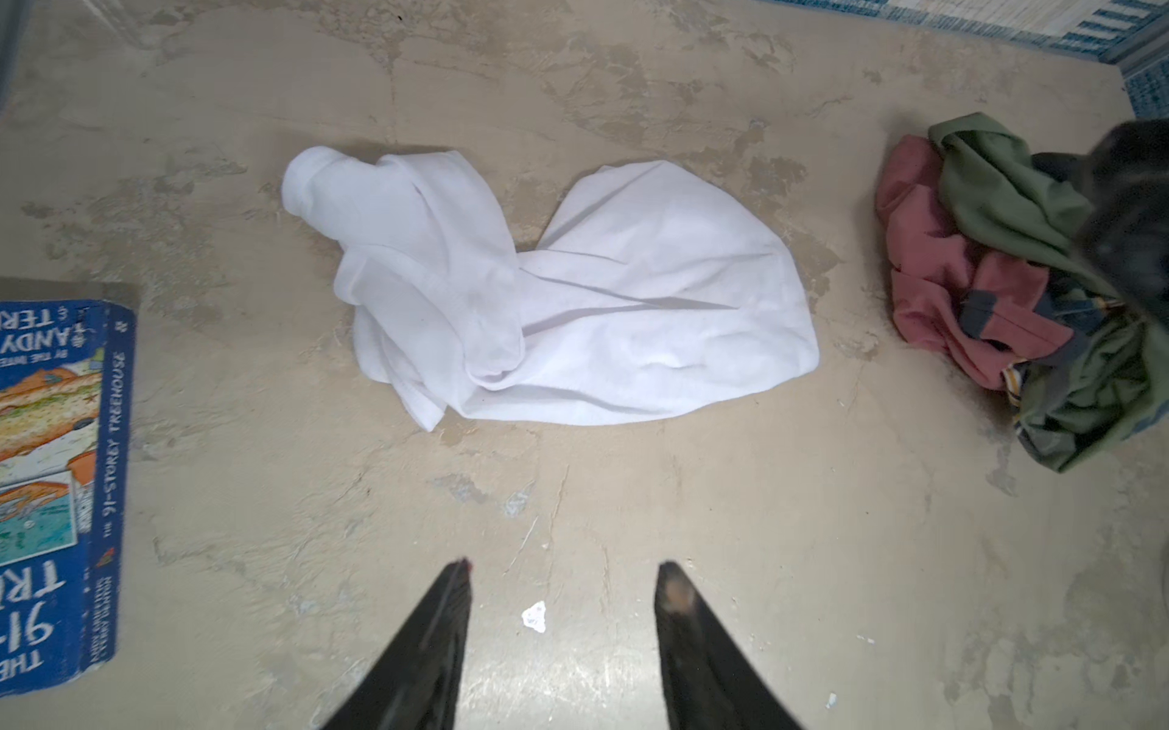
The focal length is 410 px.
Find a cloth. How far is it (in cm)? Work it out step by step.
Pixel: (651, 317)
Edge pixels: (334, 287), (806, 304)
Span in pixels = √((806 - 334)² + (304 - 287)²) = 472 px
Real span ≈ 36.0 cm
Depth = focal length · real span / span in pixels = 410 · 36.0 / 472 = 31.3 cm
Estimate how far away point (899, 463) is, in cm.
34.7
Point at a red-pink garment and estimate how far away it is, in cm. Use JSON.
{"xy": [944, 264], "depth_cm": 34.6}
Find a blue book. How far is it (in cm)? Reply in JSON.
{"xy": [75, 414], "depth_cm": 23.6}
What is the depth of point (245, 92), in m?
0.317
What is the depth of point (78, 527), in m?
0.226
